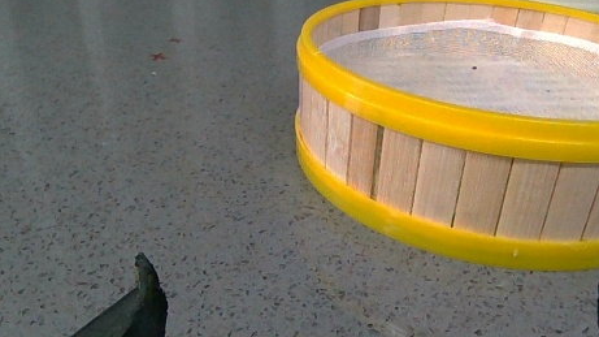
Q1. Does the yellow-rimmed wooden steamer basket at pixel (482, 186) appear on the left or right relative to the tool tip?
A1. right

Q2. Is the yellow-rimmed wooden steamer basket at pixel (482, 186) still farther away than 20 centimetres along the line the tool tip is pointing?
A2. no

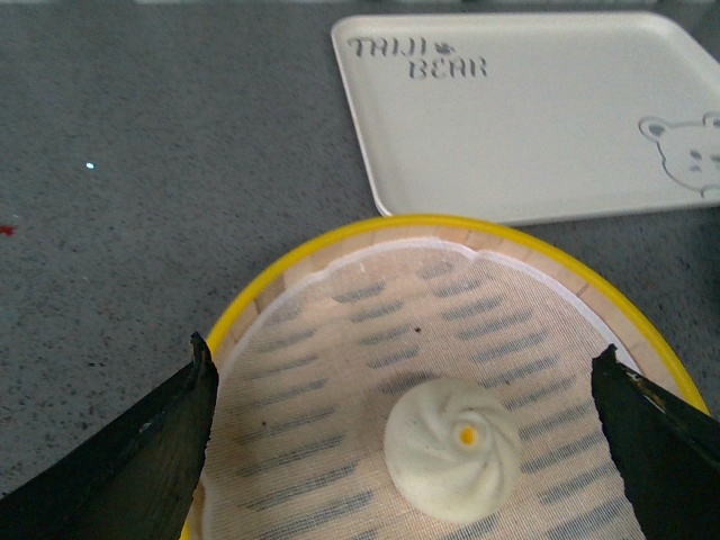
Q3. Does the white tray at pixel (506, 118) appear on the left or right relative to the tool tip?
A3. right

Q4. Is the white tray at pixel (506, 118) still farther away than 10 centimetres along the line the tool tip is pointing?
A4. yes

